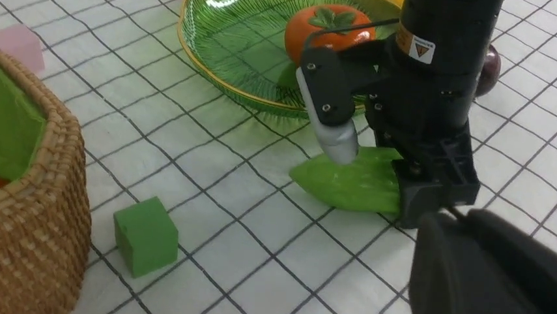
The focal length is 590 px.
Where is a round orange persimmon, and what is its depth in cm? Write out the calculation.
Pixel: (320, 17)
Edge pixels: (284, 43), (365, 14)
Apparent size = sqrt((365 - 284)^2 + (43 - 14)^2) = 86 px
Physical size: about 8.5 cm
Distance = focal length * physical size / apparent size = 590 * 8.5 / 86 = 58.3 cm
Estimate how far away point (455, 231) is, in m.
0.102
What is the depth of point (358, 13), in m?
0.594
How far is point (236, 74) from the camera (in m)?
0.614
